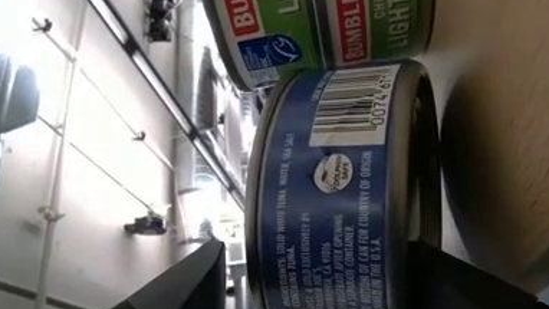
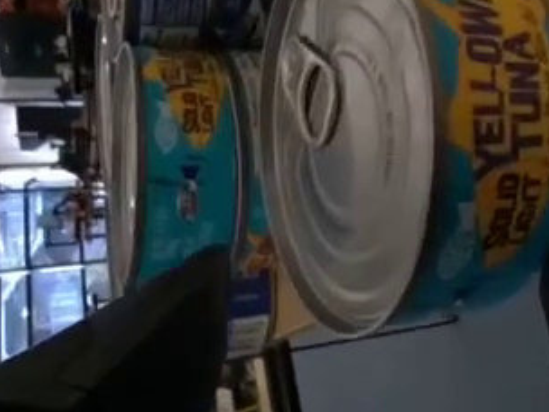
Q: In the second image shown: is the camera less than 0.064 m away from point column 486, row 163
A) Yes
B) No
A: B) No
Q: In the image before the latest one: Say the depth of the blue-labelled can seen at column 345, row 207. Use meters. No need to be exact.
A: 0.1 m.
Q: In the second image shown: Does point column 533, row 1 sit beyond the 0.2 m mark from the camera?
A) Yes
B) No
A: B) No
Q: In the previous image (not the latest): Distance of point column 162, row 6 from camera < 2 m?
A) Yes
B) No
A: B) No
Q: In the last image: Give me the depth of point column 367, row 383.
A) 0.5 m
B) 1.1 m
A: A) 0.5 m
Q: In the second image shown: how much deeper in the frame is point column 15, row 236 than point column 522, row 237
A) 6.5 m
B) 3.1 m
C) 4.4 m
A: C) 4.4 m
